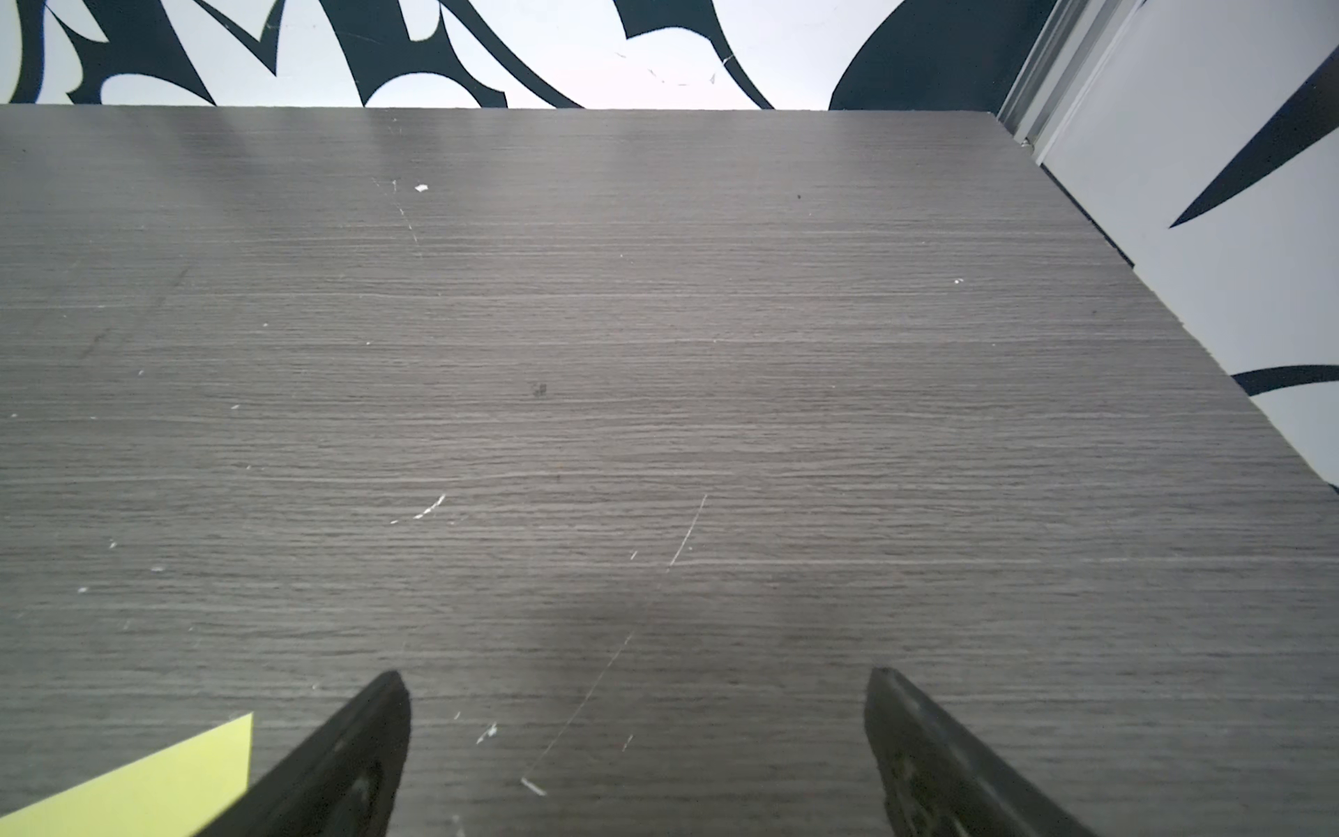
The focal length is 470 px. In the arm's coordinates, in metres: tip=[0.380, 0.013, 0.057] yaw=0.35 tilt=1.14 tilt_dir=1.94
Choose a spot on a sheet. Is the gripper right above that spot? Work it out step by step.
Sheet: pixel (145, 790)
Going straight down, the gripper lands at: (643, 726)
Error right in the picture ≈ -0.130 m
Error up in the picture ≈ -0.013 m
Picture right, in the arm's axes = (cos(yaw), sin(yaw)) = (cos(0.35), sin(0.35)) = (0.939, 0.343)
Picture up, in the arm's axes = (-sin(yaw), cos(yaw)) = (-0.343, 0.939)
Move = error right * picture right + error up * picture up = -0.130 * (0.939, 0.343) + (-0.013) * (-0.343, 0.939) = (-0.118, -0.057) m
New position = tip + move = (0.380, 0.013) + (-0.118, -0.057) = (0.262, -0.044) m
Distance to move = sqrt((-0.118)^2 + (-0.057)^2) = 0.131 m
Lined up (within 0.02 m)? 0.131 >= 0.02, so no
